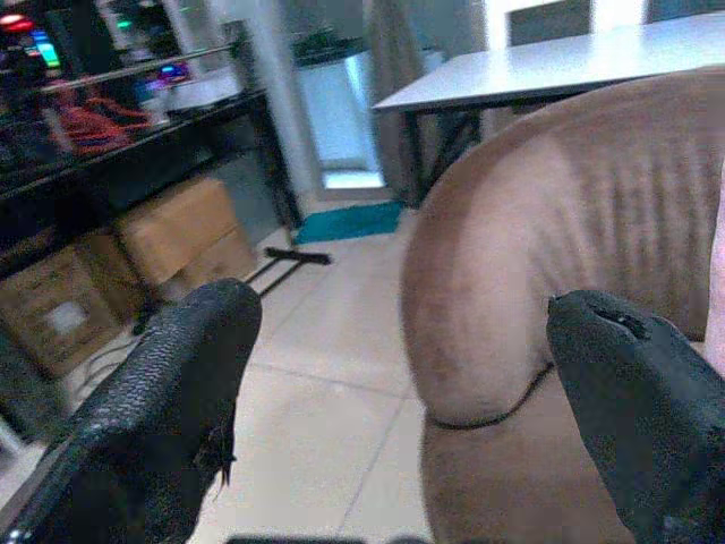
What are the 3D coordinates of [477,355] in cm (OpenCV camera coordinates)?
(13.7, 10.7, 59.0)

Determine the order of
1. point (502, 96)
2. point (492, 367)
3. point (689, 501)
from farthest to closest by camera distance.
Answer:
1. point (502, 96)
2. point (492, 367)
3. point (689, 501)

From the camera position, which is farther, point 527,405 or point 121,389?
point 527,405

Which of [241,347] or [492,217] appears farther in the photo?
[492,217]

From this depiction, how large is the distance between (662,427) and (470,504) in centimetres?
56.6

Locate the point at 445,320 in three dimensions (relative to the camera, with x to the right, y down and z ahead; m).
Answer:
(0.096, 0.062, 0.583)

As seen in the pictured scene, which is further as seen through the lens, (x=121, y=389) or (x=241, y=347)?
(x=241, y=347)

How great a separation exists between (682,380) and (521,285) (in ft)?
1.95

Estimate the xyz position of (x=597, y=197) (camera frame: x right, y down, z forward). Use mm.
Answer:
(332, -107, 676)

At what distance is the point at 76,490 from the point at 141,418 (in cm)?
1.3

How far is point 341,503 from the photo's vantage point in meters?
1.00

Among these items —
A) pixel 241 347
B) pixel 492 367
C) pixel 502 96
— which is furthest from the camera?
pixel 502 96

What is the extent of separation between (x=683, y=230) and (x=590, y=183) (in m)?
0.14

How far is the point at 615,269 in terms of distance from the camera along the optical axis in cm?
68.7

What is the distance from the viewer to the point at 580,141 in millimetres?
687

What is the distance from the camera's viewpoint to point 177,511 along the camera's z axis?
0.07 metres

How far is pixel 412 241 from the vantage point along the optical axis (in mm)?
642

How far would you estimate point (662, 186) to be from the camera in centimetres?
66.2

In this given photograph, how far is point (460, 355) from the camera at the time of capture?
0.58 metres

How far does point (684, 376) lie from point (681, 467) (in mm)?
13

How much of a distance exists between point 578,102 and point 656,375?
0.77m

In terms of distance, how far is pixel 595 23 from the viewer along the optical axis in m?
1.31

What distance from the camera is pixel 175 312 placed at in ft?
0.27
